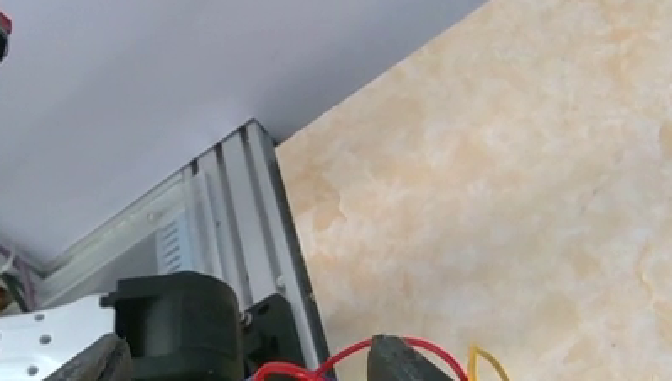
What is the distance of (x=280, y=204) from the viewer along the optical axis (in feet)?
1.996

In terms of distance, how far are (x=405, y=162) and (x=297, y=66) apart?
167 millimetres

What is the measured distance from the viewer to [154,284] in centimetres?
39.7

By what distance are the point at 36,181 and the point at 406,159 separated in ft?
1.188

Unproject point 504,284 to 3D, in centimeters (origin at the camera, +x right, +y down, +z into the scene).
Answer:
(10.2, 5.8, 45.3)

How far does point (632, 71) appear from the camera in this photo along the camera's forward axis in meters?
0.493

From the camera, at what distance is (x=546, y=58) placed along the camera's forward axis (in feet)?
1.775

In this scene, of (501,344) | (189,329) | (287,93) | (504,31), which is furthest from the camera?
(287,93)

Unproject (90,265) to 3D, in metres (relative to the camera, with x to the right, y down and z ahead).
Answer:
(-0.248, 0.075, 0.712)

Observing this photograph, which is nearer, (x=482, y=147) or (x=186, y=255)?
(x=482, y=147)

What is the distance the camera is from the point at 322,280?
1.760 ft

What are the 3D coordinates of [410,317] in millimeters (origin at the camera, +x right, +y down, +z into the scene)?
(47, 83, 476)

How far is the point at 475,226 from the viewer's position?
0.490m

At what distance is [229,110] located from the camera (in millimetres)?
682

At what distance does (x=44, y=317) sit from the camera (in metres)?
0.388

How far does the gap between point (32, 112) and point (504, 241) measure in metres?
0.421

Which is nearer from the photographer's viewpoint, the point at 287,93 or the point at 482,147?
the point at 482,147

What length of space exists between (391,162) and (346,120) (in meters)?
0.078

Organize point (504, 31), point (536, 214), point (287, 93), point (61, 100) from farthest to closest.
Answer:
point (287, 93)
point (61, 100)
point (504, 31)
point (536, 214)

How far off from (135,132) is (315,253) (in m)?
0.233

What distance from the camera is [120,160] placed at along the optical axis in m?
0.690

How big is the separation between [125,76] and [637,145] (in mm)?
411

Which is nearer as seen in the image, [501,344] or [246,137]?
[501,344]
